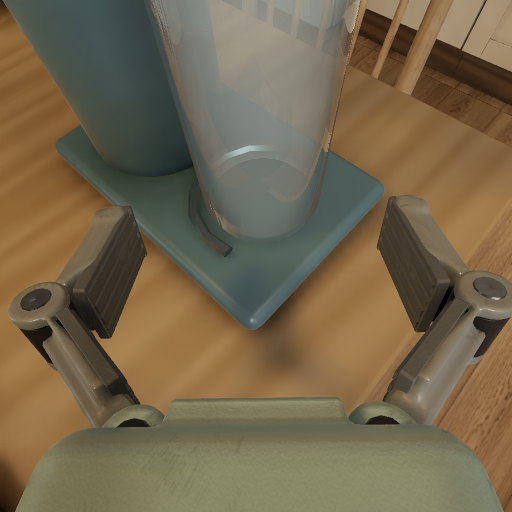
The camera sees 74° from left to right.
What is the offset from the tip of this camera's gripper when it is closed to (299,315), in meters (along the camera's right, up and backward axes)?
(0.026, -0.050, -0.079)

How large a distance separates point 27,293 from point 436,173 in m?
0.270

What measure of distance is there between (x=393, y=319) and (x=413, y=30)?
159.7cm

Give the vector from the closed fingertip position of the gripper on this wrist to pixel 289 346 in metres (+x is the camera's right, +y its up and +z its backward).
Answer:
(0.019, -0.067, -0.071)

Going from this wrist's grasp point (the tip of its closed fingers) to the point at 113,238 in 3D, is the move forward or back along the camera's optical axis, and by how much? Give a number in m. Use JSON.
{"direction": "back", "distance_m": 0.021}

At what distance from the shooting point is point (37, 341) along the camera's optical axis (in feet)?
0.310

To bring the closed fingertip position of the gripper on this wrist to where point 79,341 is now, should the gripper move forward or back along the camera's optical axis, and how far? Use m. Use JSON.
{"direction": "back", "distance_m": 0.052}

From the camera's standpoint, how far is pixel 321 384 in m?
0.197

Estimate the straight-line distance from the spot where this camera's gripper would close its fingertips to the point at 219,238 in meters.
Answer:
0.087

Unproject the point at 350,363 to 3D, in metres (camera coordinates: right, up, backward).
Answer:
(0.056, -0.063, -0.201)

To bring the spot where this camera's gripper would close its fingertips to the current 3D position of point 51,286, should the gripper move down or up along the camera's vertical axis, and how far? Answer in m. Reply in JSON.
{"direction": "down", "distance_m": 0.021}

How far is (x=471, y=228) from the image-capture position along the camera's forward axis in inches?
9.35

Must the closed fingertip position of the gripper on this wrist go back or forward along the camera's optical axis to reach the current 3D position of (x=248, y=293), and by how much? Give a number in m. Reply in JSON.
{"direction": "forward", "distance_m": 0.066}

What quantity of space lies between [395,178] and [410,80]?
410mm

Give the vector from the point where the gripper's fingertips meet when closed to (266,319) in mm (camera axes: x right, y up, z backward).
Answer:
(5, -50, -66)

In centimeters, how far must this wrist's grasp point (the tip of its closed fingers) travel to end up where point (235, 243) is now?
8.3

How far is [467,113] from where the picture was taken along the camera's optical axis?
1304mm

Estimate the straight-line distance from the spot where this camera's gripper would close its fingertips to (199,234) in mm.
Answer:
90

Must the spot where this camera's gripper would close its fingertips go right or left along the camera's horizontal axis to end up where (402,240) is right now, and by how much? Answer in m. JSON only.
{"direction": "right", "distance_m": 0.048}

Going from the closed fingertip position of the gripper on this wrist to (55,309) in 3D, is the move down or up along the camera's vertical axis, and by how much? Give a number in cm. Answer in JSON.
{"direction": "down", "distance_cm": 2.6}
